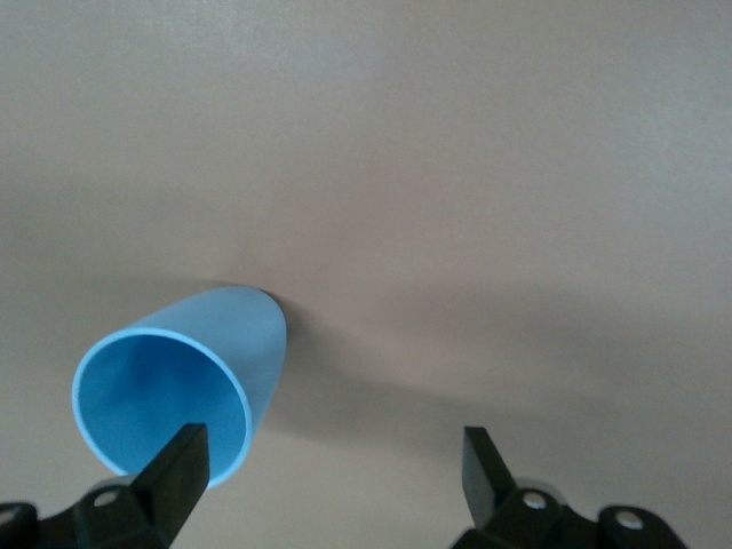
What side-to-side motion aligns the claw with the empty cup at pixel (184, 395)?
For the empty cup at pixel (184, 395): 3.5in left.

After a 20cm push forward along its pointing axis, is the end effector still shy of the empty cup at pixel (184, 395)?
Nope

